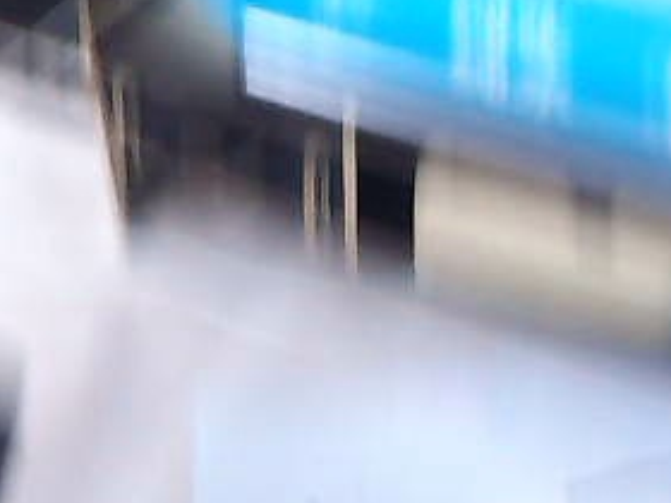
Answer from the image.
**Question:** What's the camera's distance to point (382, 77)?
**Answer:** roughly 347 mm

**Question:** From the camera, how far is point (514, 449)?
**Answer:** roughly 382 mm

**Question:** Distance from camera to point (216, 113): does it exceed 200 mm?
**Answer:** yep

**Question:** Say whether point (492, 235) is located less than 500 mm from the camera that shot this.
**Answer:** yep

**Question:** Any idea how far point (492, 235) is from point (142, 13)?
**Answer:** roughly 145 mm

